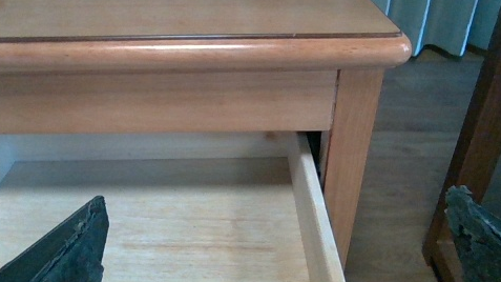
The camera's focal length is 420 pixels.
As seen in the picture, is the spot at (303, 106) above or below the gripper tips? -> above
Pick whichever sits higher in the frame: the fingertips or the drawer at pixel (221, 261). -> the fingertips
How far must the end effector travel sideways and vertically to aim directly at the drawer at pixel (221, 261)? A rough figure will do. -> left: 23 millimetres, then down: 235 millimetres
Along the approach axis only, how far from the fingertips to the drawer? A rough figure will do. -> roughly 184 millimetres
